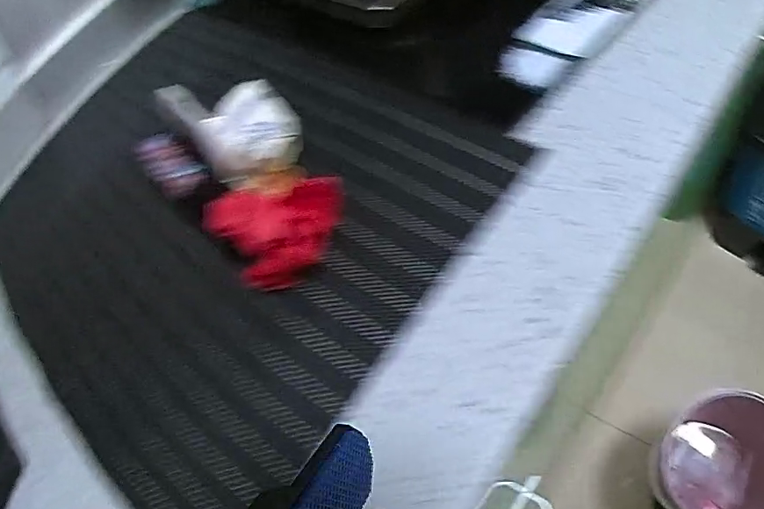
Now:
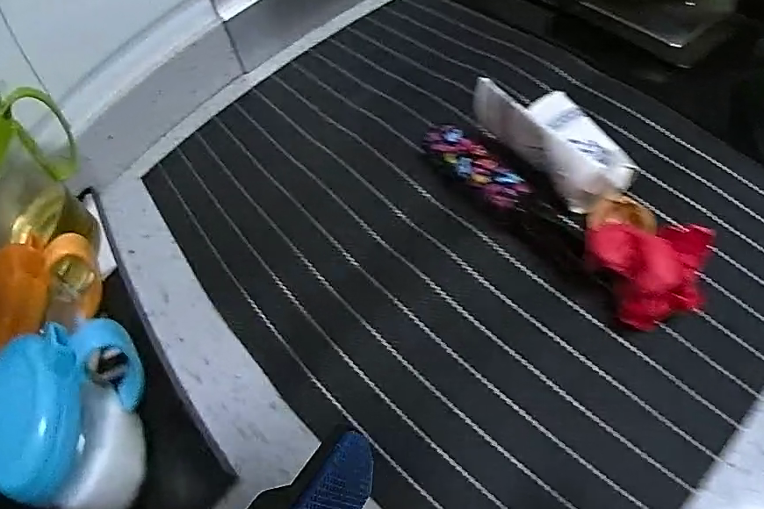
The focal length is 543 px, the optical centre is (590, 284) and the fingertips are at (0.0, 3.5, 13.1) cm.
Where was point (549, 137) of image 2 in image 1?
[198, 127]
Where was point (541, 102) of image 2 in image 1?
[230, 94]
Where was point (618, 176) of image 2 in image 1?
[263, 148]
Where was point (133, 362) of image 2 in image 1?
out of view
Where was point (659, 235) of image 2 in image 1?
[278, 196]
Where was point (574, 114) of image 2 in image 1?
[261, 98]
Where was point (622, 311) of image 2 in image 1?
[247, 274]
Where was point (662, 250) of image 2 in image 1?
[270, 209]
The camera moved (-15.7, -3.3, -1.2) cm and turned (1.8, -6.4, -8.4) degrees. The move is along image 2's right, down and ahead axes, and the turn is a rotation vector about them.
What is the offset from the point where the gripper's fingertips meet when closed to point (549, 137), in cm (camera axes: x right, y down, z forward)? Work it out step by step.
In image 1: (198, 127)
Lens distortion: too large to triangulate
Depth by eye ≈ 27.8 cm
Right of the camera ≈ -2.1 cm
Down from the camera ≈ -7.8 cm
Offset = (right, down, depth) - fingertips = (-2.1, -7.8, 27.8) - (0.0, 3.5, 13.1) = (-2.1, -11.3, 14.7) cm
Between the fingers? no
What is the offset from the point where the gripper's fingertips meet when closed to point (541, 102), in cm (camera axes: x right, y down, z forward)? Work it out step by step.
In image 1: (230, 94)
Lens distortion: too large to triangulate
Depth by eye ≈ 33.7 cm
Right of the camera ≈ -3.2 cm
Down from the camera ≈ -11.9 cm
Offset = (right, down, depth) - fingertips = (-3.2, -11.9, 33.7) - (0.0, 3.5, 13.1) = (-3.2, -15.4, 20.6) cm
Between the fingers? no
